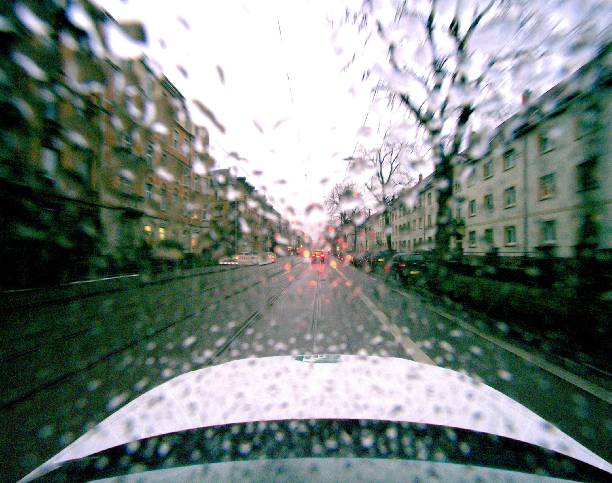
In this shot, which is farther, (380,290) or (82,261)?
(82,261)

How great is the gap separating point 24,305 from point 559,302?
13.2 meters

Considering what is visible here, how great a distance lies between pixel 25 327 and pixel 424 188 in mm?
17779

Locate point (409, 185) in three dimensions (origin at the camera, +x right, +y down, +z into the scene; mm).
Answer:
(6699, -3539, 17753)

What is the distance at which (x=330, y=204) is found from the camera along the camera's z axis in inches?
1968

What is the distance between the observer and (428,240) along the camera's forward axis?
37.7 metres

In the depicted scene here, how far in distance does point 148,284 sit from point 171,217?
67.9ft

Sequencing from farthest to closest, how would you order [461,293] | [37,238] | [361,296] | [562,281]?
1. [562,281]
2. [37,238]
3. [361,296]
4. [461,293]

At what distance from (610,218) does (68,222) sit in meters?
32.4

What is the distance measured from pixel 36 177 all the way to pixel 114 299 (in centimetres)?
1319

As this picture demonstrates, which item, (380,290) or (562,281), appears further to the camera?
(562,281)

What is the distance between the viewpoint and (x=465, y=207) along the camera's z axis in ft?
92.5

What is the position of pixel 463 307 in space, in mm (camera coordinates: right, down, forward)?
(4235, 1759, 7300)

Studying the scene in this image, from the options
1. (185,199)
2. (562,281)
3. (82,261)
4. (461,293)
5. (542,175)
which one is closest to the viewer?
(461,293)

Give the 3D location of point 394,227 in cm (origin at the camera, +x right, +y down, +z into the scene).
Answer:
(1824, -273, 5639)

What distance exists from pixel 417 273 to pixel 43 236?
660 inches

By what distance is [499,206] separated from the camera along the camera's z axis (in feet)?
74.8

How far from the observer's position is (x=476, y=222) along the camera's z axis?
2628cm

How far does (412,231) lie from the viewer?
45020mm

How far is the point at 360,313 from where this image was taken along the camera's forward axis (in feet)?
22.7

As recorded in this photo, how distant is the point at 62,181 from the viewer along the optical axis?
19.0 metres

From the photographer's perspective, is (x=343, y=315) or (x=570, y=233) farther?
(x=570, y=233)

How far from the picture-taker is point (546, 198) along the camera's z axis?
59.6ft
